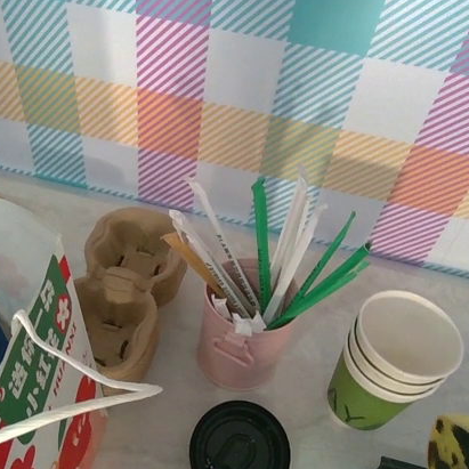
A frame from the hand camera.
Query: Estimate the sideways and vertical offset of the coffee seen at <239, 452> from the gripper's line of sight. (Unit: m) Use a full sentence.
Result: The in-plane displacement between the gripper axis and the coffee seen at <239, 452> amounts to 0.034 m to the right and 0.260 m down.
Query: how far the cup carriers seen at <130, 286> from gripper fingers
(Unit: m) Use a full sentence.
Result: The gap between the jaw tips and the cup carriers seen at <130, 286> is about 0.374 m.
Query: Find the left/right offset of the straw pot seen at <241, 352> relative to the tips of the gripper. (Unit: m) Use a full sentence.
Result: To be in line with the straw pot seen at <241, 352>, the fingertips should slide 0.037 m to the right.
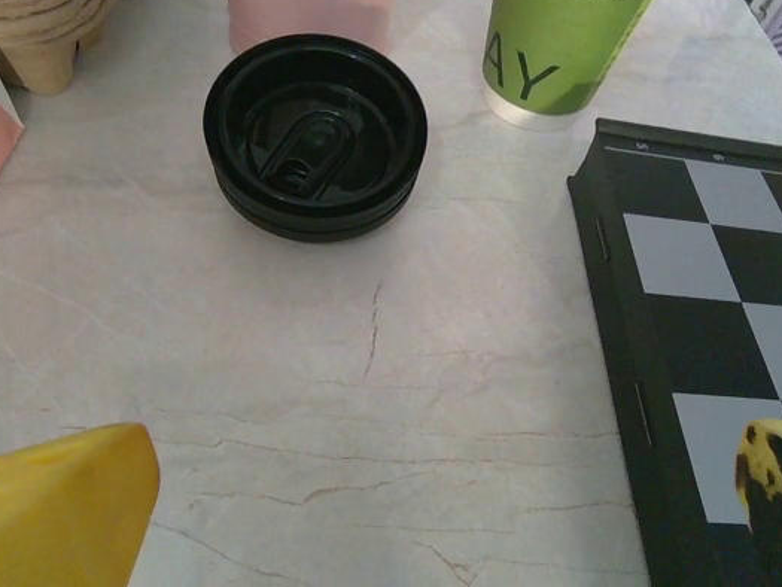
Query: how far the chessboard seen at <772, 304> from gripper fingers
(Unit: m) Use a full sentence.
Result: The gap between the jaw tips and the chessboard seen at <772, 304> is about 0.185 m.
Query: Find the left/right offset of the loose black lid seen at <315, 137> relative to the tips of the gripper. (Unit: m) Use a full sentence.
Result: To be in line with the loose black lid seen at <315, 137>, the fingertips should slide 0.056 m to the left.
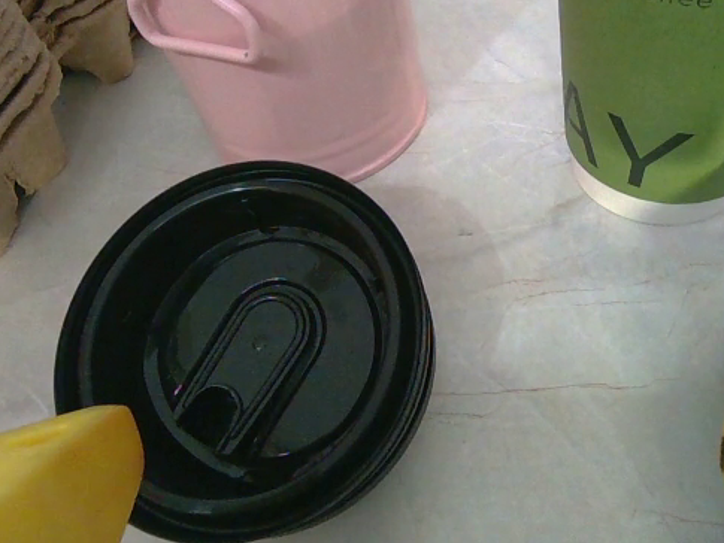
Query: how far the pink bucket seen at <285, 3> from gripper fingers
(Unit: m) Use a full sentence.
Result: The gap between the jaw tips and the pink bucket seen at <285, 3> is about 0.124 m.
Query: Find the left/right offset of the green cup seen at <696, 49> relative to the tips of the gripper. (Unit: m) Use a full sentence.
Result: To be in line with the green cup seen at <696, 49>, the fingertips should slide 0.062 m to the right.
